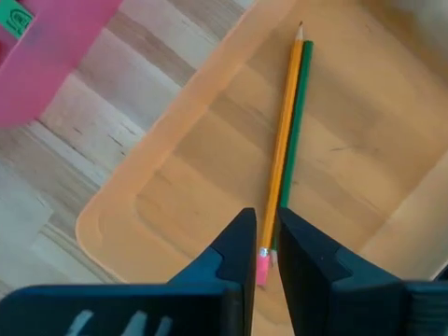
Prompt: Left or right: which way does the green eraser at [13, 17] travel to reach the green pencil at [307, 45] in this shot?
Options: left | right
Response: right

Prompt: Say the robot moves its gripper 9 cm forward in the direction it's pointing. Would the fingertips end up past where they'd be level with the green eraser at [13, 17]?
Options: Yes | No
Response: No

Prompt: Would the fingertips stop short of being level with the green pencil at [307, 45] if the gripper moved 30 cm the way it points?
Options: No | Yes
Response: No

